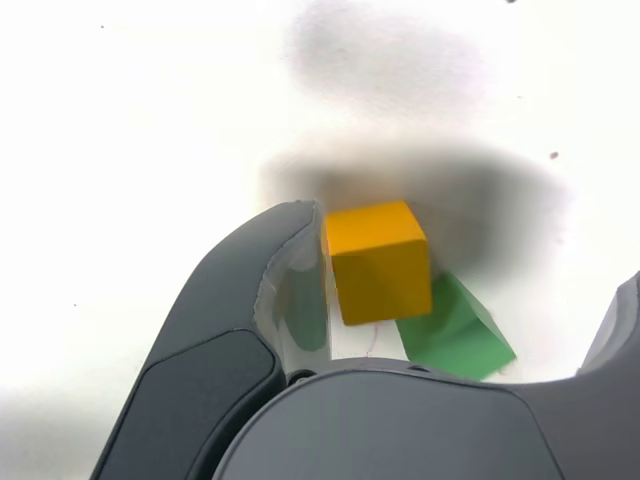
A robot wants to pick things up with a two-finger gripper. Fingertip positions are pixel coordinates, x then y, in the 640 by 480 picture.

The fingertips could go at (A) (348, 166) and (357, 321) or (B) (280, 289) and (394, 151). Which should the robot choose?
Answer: A

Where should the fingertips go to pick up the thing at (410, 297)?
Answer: [[308, 261], [435, 240]]

